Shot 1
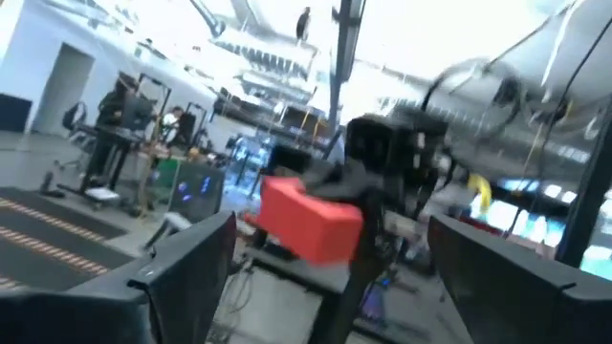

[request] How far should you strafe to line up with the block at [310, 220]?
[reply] left: 0.4 in
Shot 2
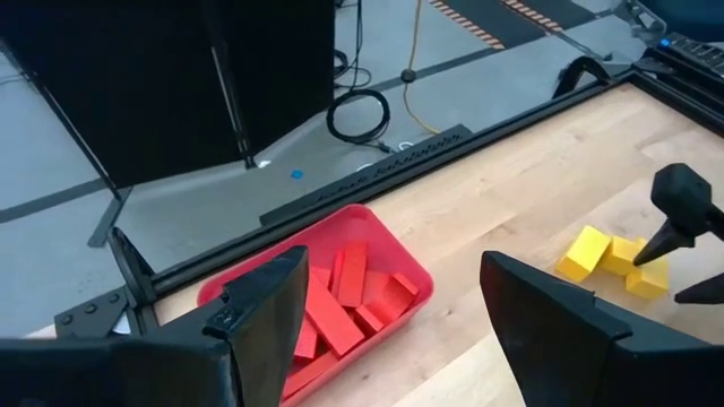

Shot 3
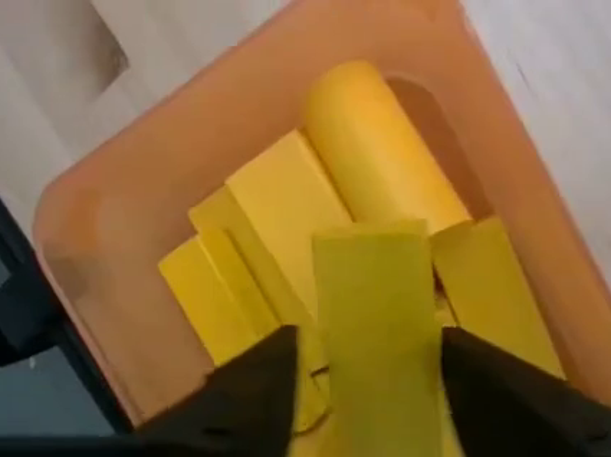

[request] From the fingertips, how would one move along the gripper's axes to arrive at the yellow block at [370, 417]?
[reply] left: 0.1 in, down: 0.4 in, back: 0.6 in
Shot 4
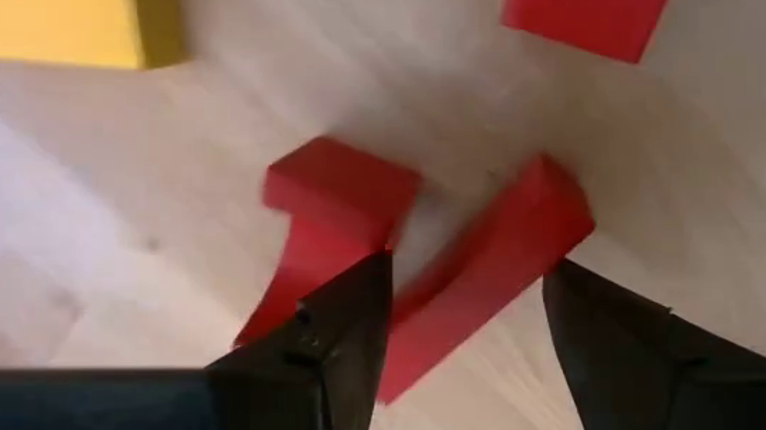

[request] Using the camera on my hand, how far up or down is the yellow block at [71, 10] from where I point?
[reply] up: 2.4 in
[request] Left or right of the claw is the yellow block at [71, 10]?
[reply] left
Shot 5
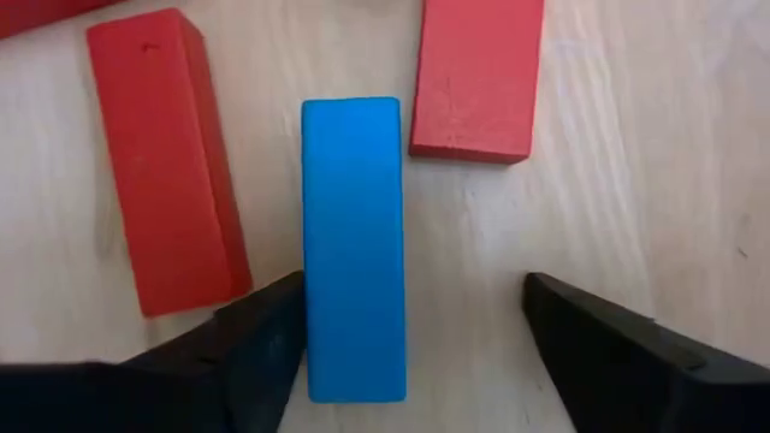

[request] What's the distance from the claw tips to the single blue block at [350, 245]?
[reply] 1.5 in
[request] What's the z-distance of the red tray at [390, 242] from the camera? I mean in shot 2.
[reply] 14.4 in
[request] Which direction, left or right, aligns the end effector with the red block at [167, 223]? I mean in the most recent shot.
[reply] left
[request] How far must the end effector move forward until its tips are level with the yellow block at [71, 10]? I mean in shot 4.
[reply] 0.7 in
